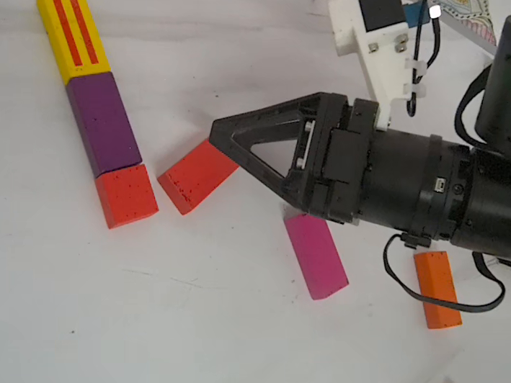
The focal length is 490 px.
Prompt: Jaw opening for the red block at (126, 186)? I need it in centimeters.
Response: 3.1 cm

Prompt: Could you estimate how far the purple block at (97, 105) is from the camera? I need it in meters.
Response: 0.303 m

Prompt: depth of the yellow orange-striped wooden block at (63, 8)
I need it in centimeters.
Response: 31.0 cm

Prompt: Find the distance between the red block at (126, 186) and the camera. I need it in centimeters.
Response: 29.6 cm

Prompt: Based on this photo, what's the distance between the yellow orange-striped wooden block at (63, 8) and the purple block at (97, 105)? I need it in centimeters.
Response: 6.3 cm

